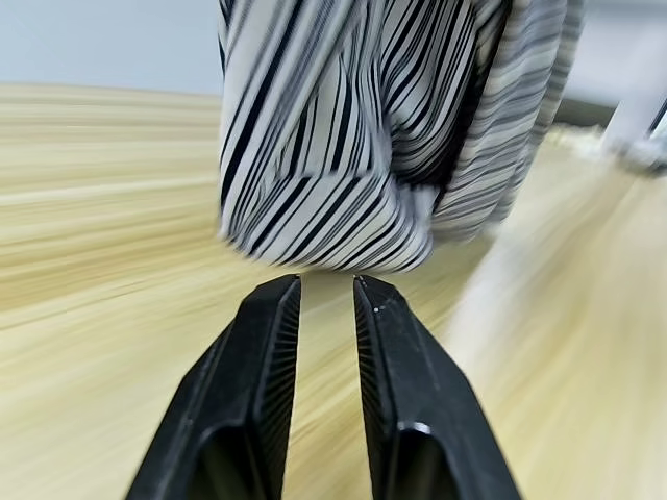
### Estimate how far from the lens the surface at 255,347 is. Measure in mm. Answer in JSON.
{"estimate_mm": 62}

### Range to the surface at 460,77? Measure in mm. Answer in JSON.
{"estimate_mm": 159}

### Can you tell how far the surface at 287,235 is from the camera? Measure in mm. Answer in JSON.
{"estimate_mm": 142}

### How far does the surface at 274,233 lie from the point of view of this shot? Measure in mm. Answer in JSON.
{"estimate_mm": 139}

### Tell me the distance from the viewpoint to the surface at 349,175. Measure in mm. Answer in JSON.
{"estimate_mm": 136}

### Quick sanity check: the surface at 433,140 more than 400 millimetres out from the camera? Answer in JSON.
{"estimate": false}

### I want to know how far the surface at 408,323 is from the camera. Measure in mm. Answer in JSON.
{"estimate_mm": 67}

